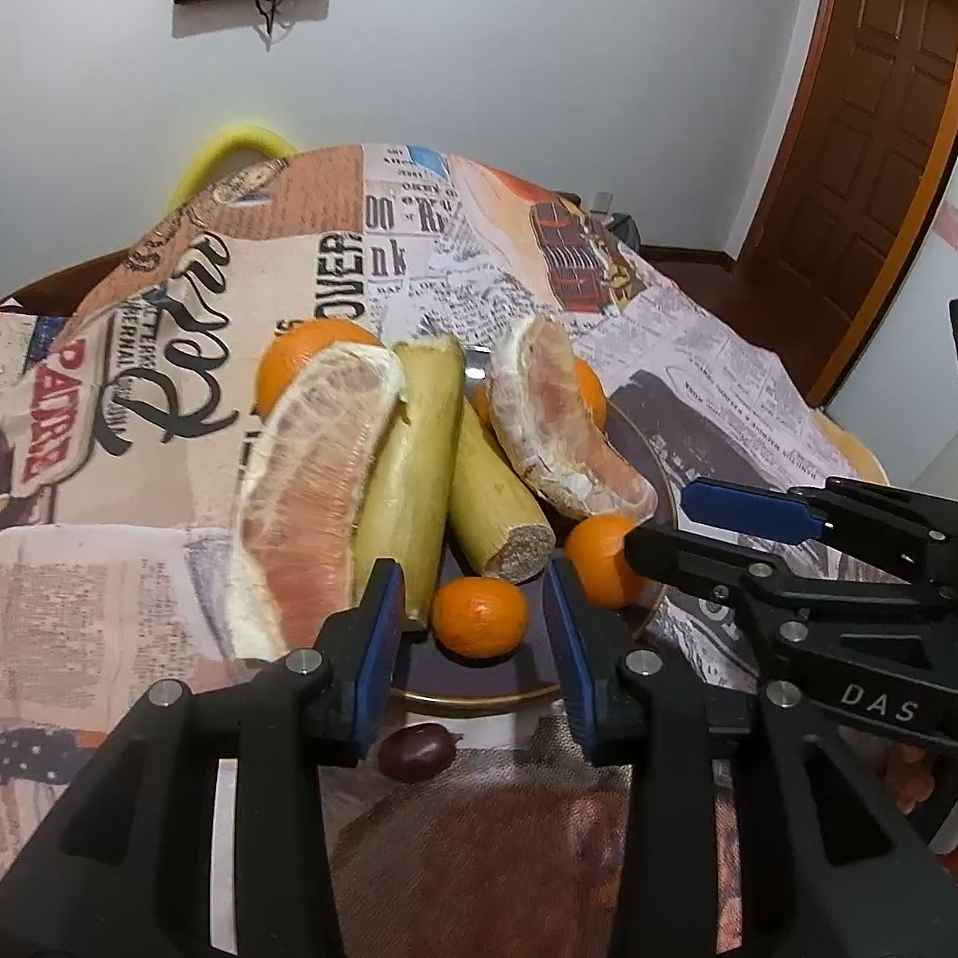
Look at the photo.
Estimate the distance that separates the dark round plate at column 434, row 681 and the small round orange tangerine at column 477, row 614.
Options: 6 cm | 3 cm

3 cm

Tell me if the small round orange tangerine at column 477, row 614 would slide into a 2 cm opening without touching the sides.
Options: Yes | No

No

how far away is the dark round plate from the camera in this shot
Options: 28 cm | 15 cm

15 cm

